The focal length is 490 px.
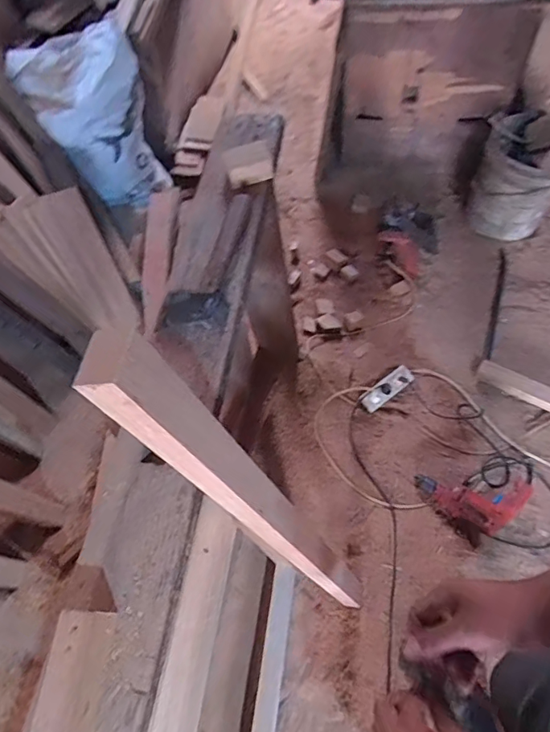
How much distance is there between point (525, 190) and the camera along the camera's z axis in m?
1.559

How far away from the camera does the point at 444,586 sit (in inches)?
19.78

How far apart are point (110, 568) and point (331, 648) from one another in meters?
0.815

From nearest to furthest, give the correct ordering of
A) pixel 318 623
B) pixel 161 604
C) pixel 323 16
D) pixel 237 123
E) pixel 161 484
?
1. pixel 161 604
2. pixel 161 484
3. pixel 237 123
4. pixel 318 623
5. pixel 323 16

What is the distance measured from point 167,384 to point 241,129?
0.753 metres

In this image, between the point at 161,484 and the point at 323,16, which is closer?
the point at 161,484

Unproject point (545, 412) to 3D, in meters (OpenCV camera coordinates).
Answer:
(0.804, 0.139, 1.450)

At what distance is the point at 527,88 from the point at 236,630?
2211mm

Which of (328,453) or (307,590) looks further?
(328,453)

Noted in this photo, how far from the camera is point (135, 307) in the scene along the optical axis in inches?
59.29

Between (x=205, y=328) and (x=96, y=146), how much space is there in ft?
3.760

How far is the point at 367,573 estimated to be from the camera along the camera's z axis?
1280 millimetres

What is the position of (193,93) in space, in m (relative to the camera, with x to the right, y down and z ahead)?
(-0.362, -1.208, 2.159)

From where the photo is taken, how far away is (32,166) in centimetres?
144.9

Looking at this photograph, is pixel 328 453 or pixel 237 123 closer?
pixel 237 123

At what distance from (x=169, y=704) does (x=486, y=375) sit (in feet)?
4.255

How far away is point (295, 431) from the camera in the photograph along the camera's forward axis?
143.0 centimetres

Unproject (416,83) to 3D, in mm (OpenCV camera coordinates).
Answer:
(468, -940, 1622)

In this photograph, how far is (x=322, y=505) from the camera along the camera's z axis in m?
1.360

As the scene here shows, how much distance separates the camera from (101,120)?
1.493 metres

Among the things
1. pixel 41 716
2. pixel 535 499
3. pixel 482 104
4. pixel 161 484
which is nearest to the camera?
pixel 41 716

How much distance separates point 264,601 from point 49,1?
6.075 ft

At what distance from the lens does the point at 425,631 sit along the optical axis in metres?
0.488
